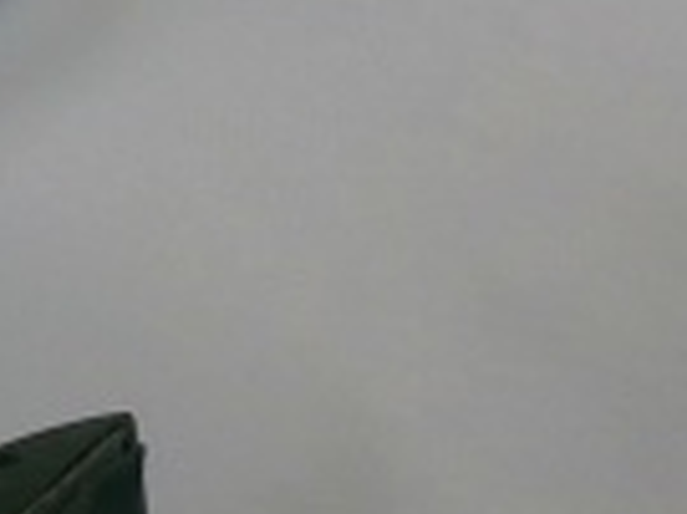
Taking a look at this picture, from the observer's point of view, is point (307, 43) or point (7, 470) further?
point (307, 43)

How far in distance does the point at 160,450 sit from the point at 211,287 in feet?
0.10

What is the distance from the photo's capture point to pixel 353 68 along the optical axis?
0.693ft

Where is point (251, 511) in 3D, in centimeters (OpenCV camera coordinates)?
(-1.2, 3.5, 15.4)

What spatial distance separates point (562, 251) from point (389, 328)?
29 millimetres

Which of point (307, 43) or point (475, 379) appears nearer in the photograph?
point (475, 379)

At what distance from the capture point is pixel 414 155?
0.19m

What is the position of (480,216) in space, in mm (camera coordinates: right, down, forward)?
(22, -6, 180)

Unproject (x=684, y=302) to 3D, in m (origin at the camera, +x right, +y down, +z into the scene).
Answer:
(0.051, 0.006, 0.159)

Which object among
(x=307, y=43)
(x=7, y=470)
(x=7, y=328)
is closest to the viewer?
(x=7, y=470)

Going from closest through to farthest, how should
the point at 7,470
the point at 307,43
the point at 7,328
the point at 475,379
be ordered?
the point at 7,470, the point at 475,379, the point at 7,328, the point at 307,43

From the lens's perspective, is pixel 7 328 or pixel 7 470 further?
pixel 7 328

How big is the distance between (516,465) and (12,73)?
13.3 centimetres

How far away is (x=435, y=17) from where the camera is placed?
216 millimetres

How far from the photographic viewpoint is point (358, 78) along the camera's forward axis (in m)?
0.21

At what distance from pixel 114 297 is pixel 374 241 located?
42 millimetres

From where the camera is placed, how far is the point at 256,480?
6.17 inches

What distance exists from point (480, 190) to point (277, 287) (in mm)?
36

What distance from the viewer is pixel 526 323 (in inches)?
6.44

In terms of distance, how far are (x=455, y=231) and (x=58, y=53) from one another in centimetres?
9.4

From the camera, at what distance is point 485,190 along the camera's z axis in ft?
0.60

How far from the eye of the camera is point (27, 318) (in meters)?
0.19

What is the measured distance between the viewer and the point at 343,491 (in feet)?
0.50
